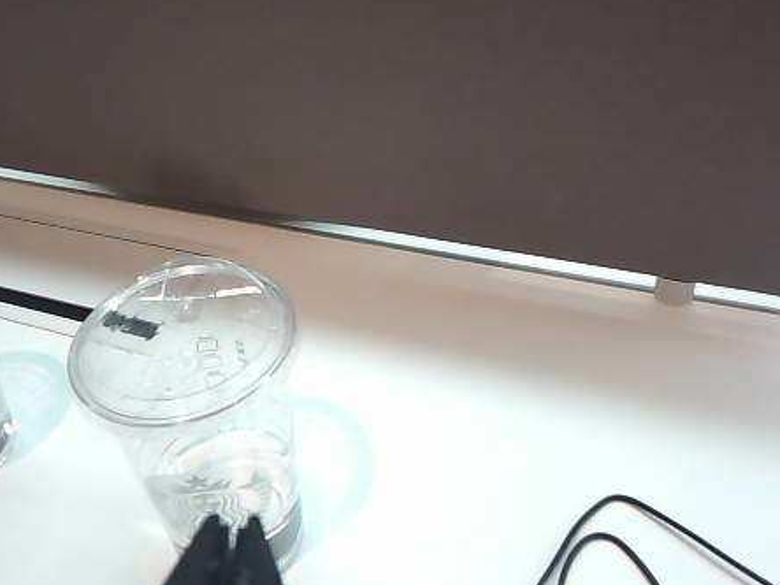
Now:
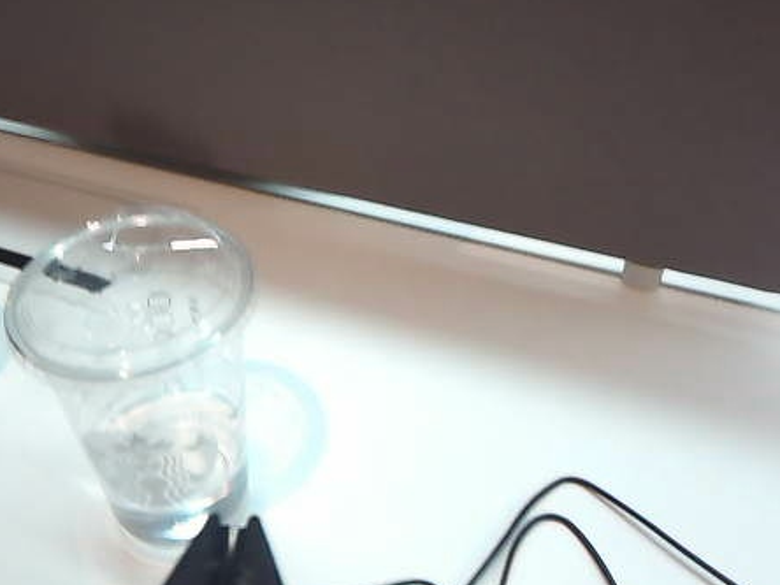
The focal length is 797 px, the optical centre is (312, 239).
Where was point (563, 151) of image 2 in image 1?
[585, 175]
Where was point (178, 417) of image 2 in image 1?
[233, 456]
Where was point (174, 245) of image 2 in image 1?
[220, 293]
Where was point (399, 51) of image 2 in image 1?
[420, 90]
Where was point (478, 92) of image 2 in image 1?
[499, 124]
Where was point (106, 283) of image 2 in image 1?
[159, 331]
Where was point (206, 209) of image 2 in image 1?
[243, 251]
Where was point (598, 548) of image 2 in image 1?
[647, 563]
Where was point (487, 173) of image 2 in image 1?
[513, 200]
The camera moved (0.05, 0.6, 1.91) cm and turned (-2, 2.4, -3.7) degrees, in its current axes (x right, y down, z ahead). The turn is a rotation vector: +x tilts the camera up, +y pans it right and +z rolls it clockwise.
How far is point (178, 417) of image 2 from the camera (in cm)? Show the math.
In image 1: (233, 456)
Lens distortion: small
With the camera's turn undone = (233, 456) rotated by (2, -2.4, 3.7) degrees = (187, 421)
Parallax in x = 187 - 178 = 9 px, too small to triangulate
Depth: about 31.1 cm
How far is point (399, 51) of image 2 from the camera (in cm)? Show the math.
In image 1: (420, 90)
Lens distortion: small
With the camera's turn undone = (420, 90) rotated by (2, -2.4, 3.7) degrees = (397, 68)
Parallax in y = 68 - 51 = 17 px
Pixels from centre = 68 - 239 = -171 px
Depth = (focal length * move down - pixels from centre * move ahead) / parallax = (797 * 0.6 - (-171) * 1.91) / 17 = (478.2 - (-326.61)) / 17 = 804.81 / 17 = 47.3 cm
